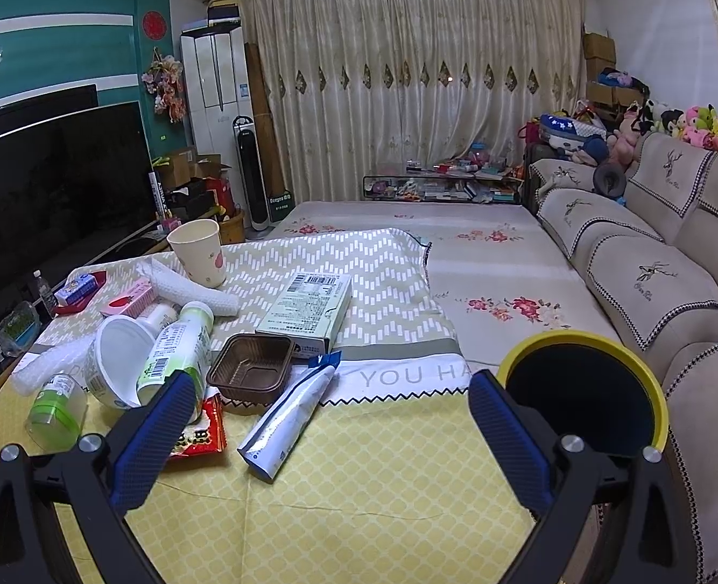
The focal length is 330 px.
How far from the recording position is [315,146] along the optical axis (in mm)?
2681

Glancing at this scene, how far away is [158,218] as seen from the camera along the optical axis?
1778mm

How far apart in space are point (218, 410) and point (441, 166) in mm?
2607

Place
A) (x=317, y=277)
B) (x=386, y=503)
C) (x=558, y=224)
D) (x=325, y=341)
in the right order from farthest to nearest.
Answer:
(x=558, y=224), (x=317, y=277), (x=325, y=341), (x=386, y=503)

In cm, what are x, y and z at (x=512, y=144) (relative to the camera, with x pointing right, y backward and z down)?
(132.9, -240.0, -123.3)

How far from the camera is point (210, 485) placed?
0.195 metres

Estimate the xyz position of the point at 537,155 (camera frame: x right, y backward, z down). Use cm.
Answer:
(127.9, -193.8, -93.6)

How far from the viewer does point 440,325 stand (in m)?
0.344

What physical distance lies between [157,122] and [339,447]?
8.484 ft

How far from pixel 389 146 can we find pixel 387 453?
282.7 centimetres

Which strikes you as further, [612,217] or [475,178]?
[475,178]

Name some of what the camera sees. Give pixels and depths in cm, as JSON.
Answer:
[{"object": "brown tray", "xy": [250, 361], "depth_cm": 29.1}, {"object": "white bottle", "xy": [177, 346], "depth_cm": 25.3}, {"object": "grey-green box", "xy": [310, 307], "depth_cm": 33.2}, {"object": "toothpaste tube", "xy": [288, 421], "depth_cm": 22.7}, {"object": "yellow-rimmed black bin", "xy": [582, 396], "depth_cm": 37.3}, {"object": "paper cup", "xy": [198, 252], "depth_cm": 39.1}]

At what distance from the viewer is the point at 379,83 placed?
7.778 ft

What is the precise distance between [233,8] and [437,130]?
6.581 ft

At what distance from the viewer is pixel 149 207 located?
1743mm

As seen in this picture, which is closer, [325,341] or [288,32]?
[325,341]

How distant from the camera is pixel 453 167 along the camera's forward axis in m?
2.435

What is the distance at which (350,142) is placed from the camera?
2.644 m
